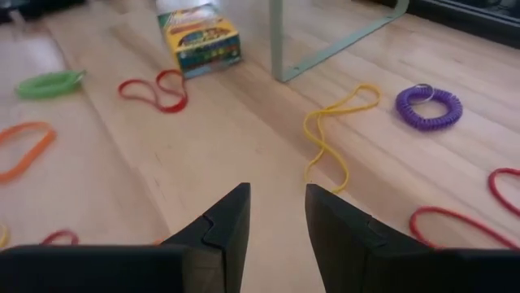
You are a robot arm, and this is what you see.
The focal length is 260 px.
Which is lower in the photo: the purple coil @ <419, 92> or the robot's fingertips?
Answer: the robot's fingertips
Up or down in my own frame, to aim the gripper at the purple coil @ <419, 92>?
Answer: up
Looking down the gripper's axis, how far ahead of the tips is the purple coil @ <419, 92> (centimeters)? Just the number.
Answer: 14.0
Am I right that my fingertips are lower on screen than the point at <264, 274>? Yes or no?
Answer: no
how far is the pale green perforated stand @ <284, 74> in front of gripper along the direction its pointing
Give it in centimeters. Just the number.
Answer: 18.6
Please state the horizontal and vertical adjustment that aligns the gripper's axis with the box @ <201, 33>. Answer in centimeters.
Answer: left by 7.3, up by 7.2
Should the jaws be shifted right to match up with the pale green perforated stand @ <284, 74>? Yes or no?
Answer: yes
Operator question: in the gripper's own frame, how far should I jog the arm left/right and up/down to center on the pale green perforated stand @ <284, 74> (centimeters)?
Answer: right by 1.7, up by 3.1
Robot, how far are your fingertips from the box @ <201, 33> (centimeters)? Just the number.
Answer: 24.1
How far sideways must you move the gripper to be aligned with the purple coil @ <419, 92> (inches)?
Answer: right by 5.3
